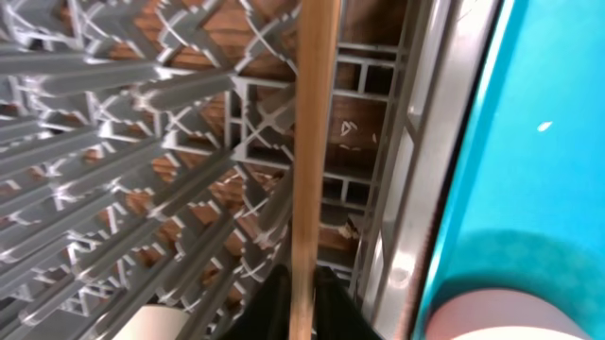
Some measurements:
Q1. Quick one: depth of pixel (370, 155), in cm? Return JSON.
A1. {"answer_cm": 20}

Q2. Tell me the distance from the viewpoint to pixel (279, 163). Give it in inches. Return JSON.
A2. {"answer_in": 8}

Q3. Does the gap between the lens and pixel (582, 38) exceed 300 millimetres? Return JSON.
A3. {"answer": false}

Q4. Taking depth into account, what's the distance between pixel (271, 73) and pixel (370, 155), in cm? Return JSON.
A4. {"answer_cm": 8}

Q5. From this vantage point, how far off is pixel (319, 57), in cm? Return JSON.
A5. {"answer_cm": 6}

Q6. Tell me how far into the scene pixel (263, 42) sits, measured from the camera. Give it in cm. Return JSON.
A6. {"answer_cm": 16}

